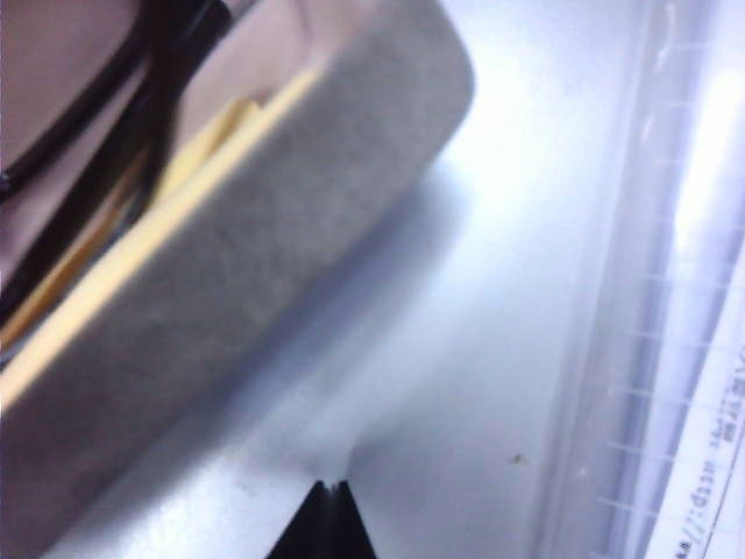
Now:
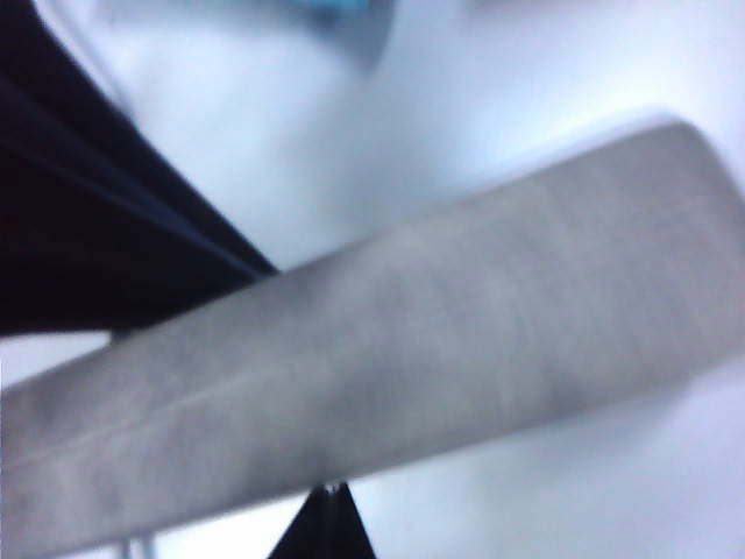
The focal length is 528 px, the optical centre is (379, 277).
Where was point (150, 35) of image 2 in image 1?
out of view
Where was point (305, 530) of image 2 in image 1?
on the gripper
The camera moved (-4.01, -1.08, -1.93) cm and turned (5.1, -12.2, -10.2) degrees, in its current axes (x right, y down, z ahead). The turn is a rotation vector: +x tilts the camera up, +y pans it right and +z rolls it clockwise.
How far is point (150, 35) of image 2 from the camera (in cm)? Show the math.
Match in image 1: out of view, so can't triangulate
Depth: about 18.7 cm
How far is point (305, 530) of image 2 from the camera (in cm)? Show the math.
Match in image 1: it moves with the camera, so can't triangulate
Depth: about 8.0 cm
